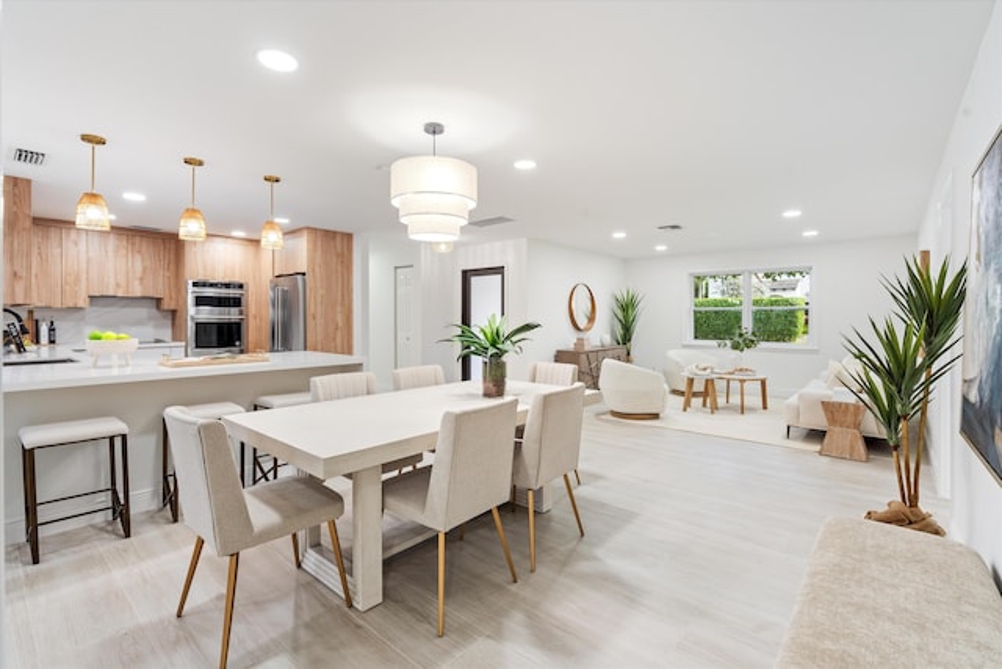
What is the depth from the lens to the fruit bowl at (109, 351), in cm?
337.7
